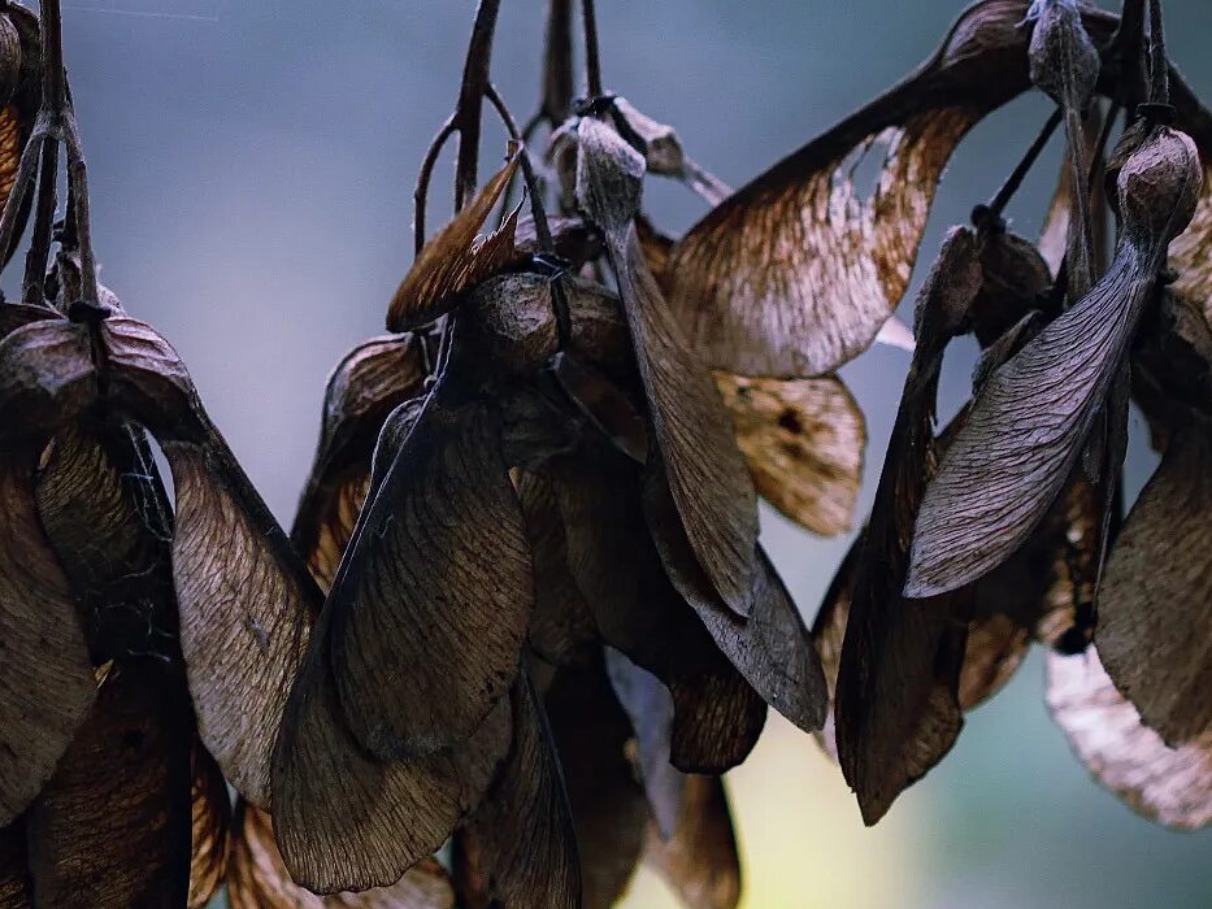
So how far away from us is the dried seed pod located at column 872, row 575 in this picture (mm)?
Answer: roughly 166 millimetres
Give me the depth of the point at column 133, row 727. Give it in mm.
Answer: roughly 159 millimetres
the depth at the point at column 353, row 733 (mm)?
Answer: roughly 153 millimetres
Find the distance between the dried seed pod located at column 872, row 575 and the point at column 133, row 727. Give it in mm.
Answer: roughly 51 millimetres
